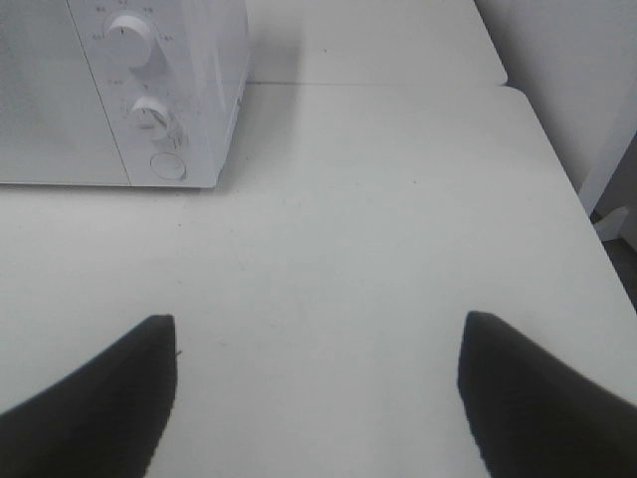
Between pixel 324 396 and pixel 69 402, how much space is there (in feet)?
1.10

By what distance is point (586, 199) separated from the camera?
60.3 centimetres

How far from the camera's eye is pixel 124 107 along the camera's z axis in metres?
0.47

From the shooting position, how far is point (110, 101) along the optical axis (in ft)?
1.53

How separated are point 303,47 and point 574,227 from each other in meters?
0.49

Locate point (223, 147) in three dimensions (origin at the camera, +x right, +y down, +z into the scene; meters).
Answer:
(-0.107, -0.081, 0.561)

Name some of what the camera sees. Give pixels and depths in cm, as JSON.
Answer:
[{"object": "white leg", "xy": [609, 168], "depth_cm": 57.3}]

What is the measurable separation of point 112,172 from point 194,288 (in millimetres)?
165

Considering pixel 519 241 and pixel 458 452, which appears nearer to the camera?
pixel 458 452

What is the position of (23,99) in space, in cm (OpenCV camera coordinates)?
(-27.6, -11.3, 47.0)

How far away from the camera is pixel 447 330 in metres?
0.43

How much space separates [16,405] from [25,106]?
270 mm

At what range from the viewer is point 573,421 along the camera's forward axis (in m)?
0.07

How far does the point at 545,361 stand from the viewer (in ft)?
0.31

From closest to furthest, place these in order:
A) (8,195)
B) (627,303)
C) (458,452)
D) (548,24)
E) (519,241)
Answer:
(458,452)
(627,303)
(519,241)
(8,195)
(548,24)

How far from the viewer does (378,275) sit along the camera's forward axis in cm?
47.7

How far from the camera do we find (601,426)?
72 millimetres

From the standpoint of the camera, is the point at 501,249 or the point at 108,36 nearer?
the point at 108,36
